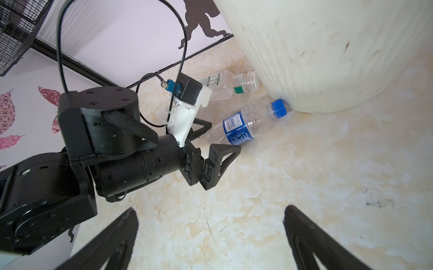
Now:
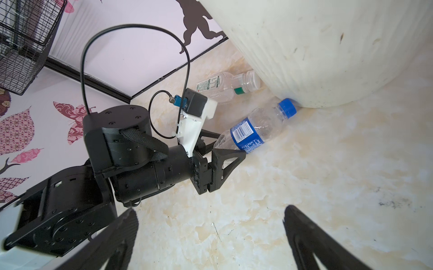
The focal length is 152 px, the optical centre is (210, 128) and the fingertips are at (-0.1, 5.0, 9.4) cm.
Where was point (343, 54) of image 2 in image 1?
[345, 62]
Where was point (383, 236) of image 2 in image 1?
[368, 233]
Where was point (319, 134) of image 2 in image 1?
[314, 137]
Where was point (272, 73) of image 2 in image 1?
[275, 75]
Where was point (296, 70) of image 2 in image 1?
[299, 74]
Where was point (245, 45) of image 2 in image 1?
[253, 45]
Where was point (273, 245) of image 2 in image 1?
[265, 242]
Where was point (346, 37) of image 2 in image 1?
[351, 46]
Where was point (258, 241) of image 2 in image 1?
[251, 237]
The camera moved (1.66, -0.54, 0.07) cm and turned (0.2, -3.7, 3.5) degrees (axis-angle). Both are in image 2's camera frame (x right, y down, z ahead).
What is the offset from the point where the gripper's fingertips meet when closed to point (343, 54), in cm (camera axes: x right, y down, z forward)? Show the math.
In image 1: (345, 62)
Lens distortion: small
With the camera's turn undone = (345, 62) rotated by (-0.2, 3.7, -3.5) degrees = (359, 50)
Disparity in x = 359 - 343 = 16 px
Pixels from centre = 359 - 210 = 149 px
Depth = (focal length * move right - pixels from centre * move ahead) / disparity = (152 * 1.66 - 149 * 0.07) / 16 = (252.32 - 10.43) / 16 = 241.89 / 16 = 15.1 cm
Right of the camera ~ 13.3 cm
Down from the camera ~ -6.9 cm
From the fingertips = (right, down, depth) - fingertips = (13.3, -6.9, 15.1) - (-0.1, 5.0, 9.4) = (13.4, -11.9, 5.7) cm
Between the fingers? no
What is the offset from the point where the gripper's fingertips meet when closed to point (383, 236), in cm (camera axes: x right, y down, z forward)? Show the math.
In image 1: (368, 233)
Lens distortion: small
With the camera's turn undone = (368, 233) rotated by (-0.2, 3.7, -3.5) degrees = (397, 231)
Disparity in x = 397 - 383 = 14 px
Pixels from centre = 397 - 210 = 187 px
Depth = (focal length * move right - pixels from centre * move ahead) / disparity = (152 * 1.66 - 187 * 0.07) / 14 = (252.32 - 13.09) / 14 = 239.23 / 14 = 17.1 cm
Right of the camera ~ 19.5 cm
Down from the camera ~ 11.4 cm
From the fingertips = (right, down, depth) - fingertips = (19.5, 11.4, 17.1) - (-0.1, 5.0, 9.4) = (19.6, 6.4, 7.7) cm
Between the fingers? no
